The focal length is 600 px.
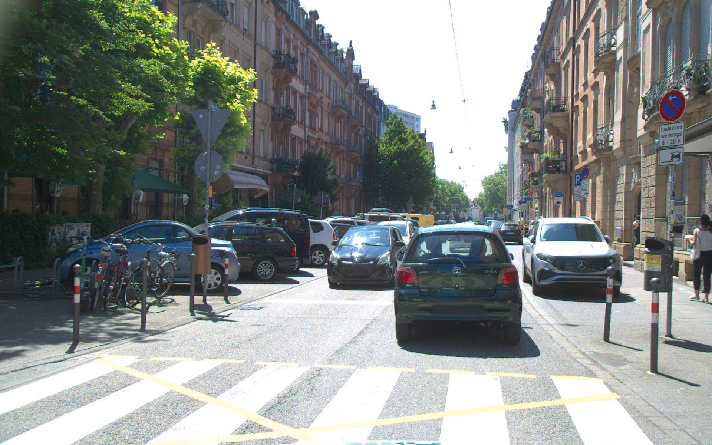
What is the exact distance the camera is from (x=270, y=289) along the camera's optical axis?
46.7ft

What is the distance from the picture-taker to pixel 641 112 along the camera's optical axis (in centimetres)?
1954

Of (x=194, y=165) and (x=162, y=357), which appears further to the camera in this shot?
(x=194, y=165)

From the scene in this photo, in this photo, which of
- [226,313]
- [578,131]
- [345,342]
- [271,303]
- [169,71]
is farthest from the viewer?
[578,131]

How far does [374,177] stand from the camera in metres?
73.1

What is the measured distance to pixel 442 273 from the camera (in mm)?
7252

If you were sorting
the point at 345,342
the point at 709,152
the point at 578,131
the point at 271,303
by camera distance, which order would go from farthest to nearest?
the point at 578,131
the point at 709,152
the point at 271,303
the point at 345,342

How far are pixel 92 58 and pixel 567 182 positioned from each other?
30.3 metres

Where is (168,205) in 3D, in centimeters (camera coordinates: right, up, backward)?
(-931, 60, -2887)

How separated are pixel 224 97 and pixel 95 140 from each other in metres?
11.6

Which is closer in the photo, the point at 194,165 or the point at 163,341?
the point at 163,341

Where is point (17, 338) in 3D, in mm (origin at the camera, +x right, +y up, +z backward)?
(-4357, -1446, -7579)

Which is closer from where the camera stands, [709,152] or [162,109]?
[709,152]

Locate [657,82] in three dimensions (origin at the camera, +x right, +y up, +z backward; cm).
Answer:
(906, 399, -1833)

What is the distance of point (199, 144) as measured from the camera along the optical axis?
25.9 m

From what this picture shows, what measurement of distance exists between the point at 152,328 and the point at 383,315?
3.79 meters

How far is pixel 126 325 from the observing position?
10050mm

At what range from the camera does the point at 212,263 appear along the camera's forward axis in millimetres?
11430

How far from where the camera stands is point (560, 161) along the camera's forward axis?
36.1 meters

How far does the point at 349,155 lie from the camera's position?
2487 inches

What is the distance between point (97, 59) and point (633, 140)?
1828 cm

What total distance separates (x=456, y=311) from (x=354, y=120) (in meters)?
63.3

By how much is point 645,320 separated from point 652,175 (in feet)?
35.4
